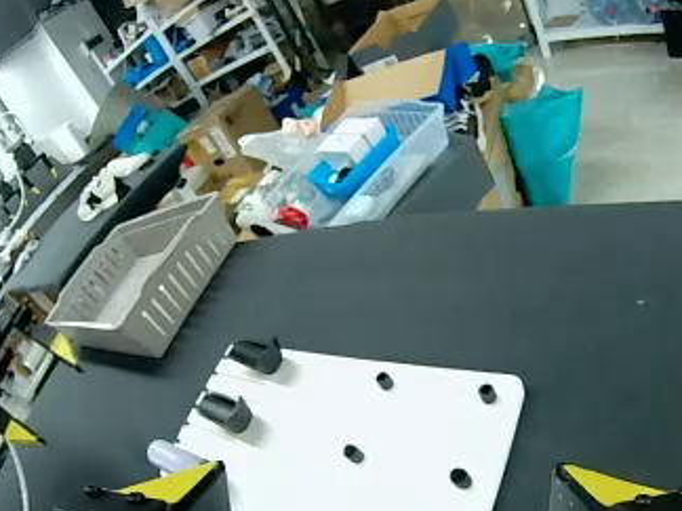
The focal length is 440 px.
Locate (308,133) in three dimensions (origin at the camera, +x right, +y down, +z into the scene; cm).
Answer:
(-9.8, -35.4, 125.1)

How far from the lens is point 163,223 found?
0.719m

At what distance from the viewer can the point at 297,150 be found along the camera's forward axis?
948mm

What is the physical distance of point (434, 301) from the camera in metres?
0.369

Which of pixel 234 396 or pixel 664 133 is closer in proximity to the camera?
pixel 234 396

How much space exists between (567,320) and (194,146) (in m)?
2.972

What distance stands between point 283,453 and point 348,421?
5.9 cm

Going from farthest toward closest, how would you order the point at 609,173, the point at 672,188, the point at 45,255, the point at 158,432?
the point at 45,255 > the point at 609,173 > the point at 672,188 > the point at 158,432

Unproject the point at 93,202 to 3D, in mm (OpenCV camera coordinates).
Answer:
(-897, -211, 1428)

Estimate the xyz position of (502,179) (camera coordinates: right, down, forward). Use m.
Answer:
(0.430, -0.213, 1.137)

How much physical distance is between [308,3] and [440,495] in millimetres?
3849

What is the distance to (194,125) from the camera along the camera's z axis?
289.4 centimetres

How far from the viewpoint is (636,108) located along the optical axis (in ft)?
5.636

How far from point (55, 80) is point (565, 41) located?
4.987m

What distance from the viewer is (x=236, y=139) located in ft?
9.312

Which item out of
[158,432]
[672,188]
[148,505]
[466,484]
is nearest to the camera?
[148,505]

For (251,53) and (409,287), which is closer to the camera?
(409,287)

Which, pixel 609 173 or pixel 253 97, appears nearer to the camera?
pixel 609 173

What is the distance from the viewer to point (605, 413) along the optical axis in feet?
0.745

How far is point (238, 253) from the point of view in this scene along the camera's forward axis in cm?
61.6

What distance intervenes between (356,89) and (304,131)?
22.1 centimetres

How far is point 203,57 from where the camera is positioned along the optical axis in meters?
3.620

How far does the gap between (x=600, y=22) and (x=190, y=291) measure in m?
2.990
